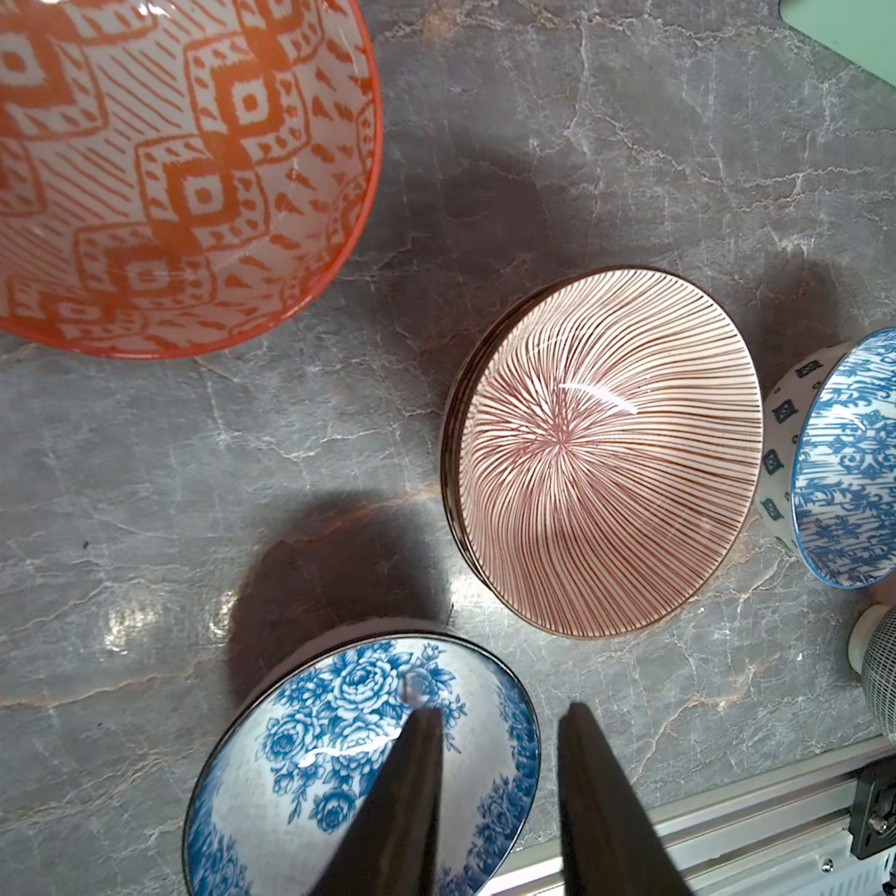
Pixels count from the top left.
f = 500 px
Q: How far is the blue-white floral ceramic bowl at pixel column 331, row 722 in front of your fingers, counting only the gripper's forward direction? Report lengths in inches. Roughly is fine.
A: I'd say 3 inches.
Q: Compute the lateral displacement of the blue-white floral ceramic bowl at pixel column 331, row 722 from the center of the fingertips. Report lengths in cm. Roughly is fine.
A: Just about 7 centimeters left.
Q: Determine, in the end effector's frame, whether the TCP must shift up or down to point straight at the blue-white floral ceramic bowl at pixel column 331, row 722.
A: It's down.
